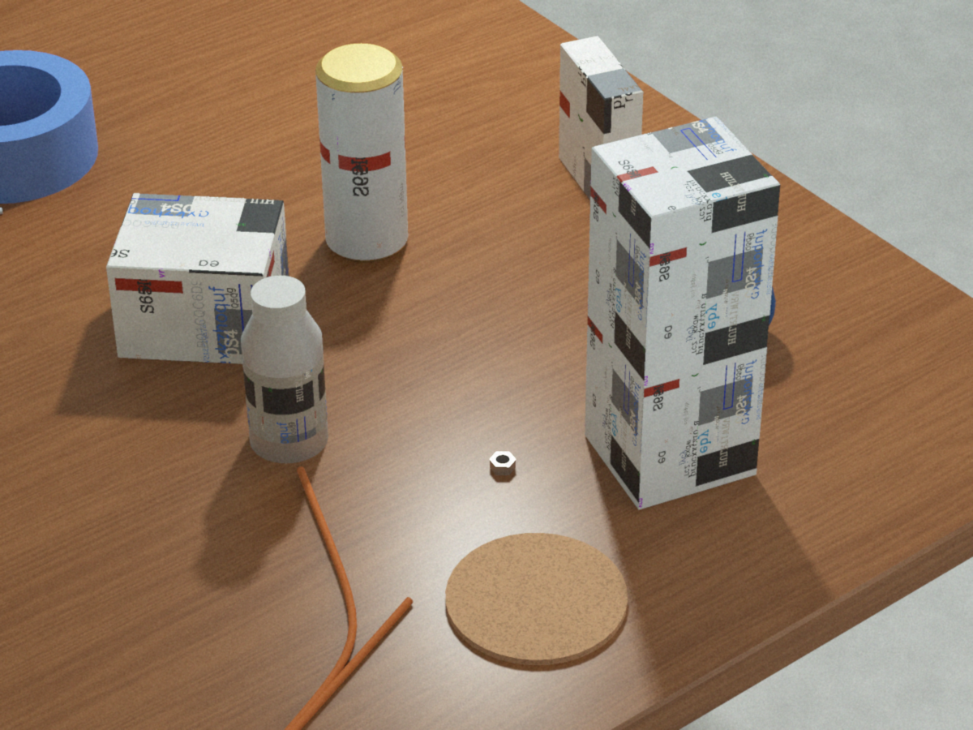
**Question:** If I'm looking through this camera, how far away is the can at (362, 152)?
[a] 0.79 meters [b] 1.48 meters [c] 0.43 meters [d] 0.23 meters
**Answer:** b

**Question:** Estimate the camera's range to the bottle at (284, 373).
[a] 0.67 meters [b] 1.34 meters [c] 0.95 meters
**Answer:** b

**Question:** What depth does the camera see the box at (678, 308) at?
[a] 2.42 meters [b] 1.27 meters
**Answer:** b

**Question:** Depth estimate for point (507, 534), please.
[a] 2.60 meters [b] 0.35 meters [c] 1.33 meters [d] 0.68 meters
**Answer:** c

